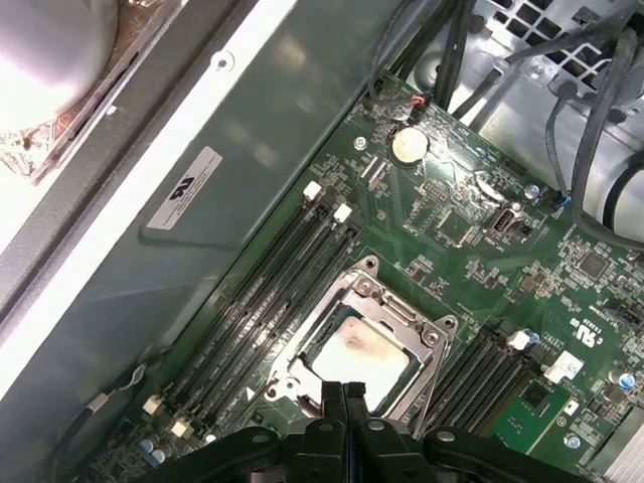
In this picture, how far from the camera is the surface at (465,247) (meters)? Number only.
0.226
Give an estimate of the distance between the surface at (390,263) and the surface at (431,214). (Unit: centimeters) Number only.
3.6
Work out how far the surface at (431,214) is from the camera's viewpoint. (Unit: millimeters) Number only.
228
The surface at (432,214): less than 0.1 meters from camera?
No
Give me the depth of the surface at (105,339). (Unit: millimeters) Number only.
155
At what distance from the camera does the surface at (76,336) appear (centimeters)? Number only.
13.0
